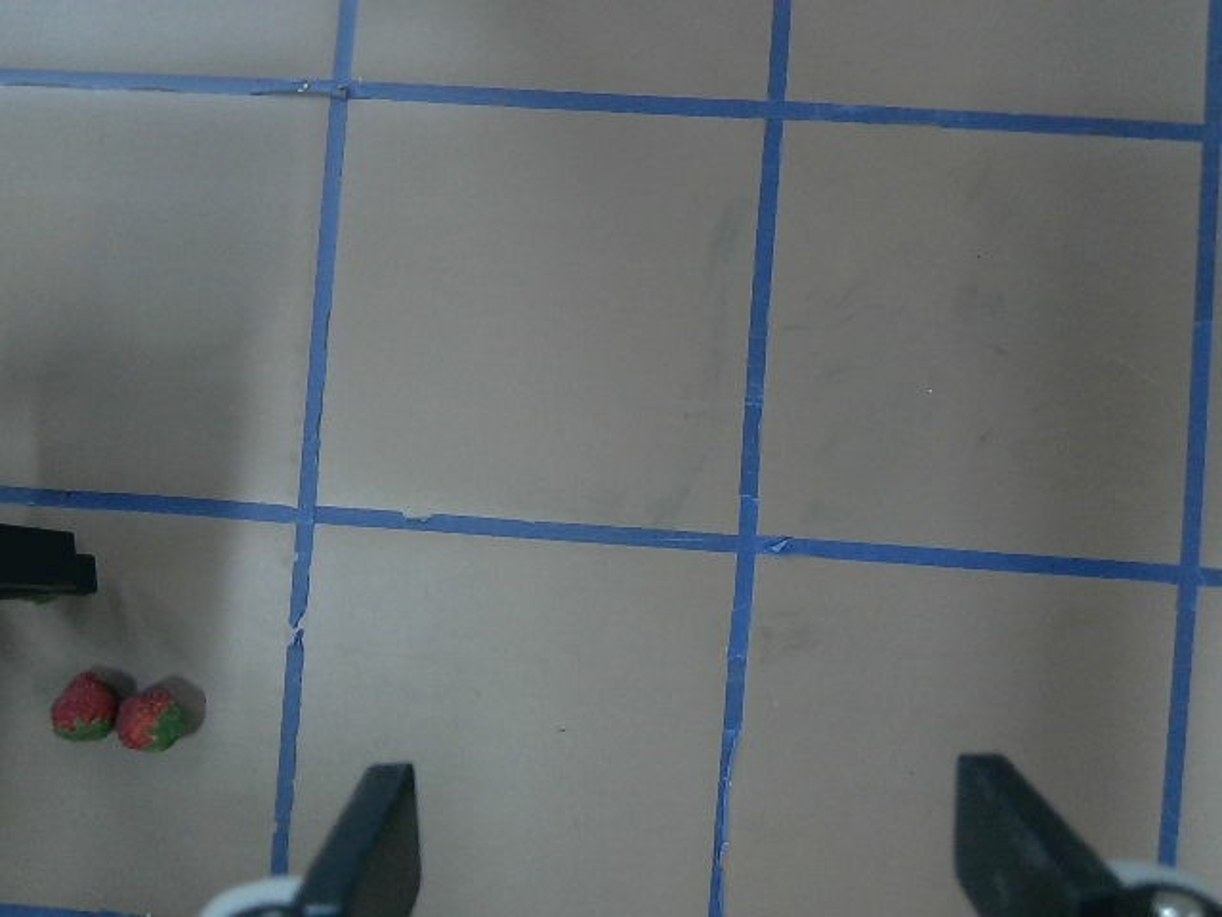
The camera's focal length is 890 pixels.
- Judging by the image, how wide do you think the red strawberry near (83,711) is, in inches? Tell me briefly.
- The real width of the red strawberry near (83,711) is roughly 1.2 inches.
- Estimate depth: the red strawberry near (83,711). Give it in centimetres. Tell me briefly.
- The red strawberry near (83,711) is at a depth of 47.1 centimetres.
